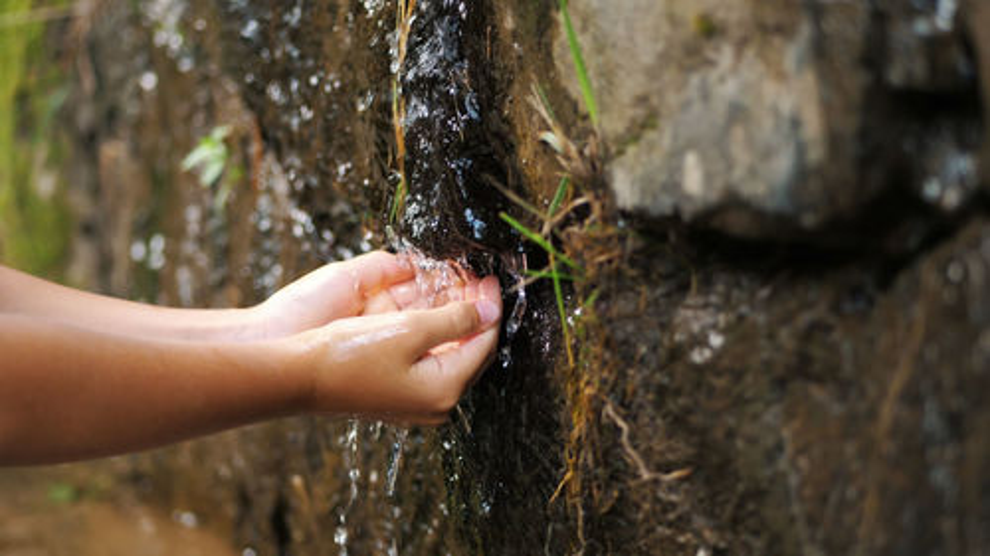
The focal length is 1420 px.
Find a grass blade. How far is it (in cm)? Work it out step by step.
Pixel: (539, 240)
Edge pixels: (499, 212), (581, 270)
Apparent size = √((581 − 499)² + (270 − 212)²) = 100 px
Physical size ≈ 6.3 cm
Depth = focal length × physical size / apparent size = 1420 × 6.3 / 100 = 89.5 cm
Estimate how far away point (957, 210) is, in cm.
71.9
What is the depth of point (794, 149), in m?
0.732
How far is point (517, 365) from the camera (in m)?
0.987
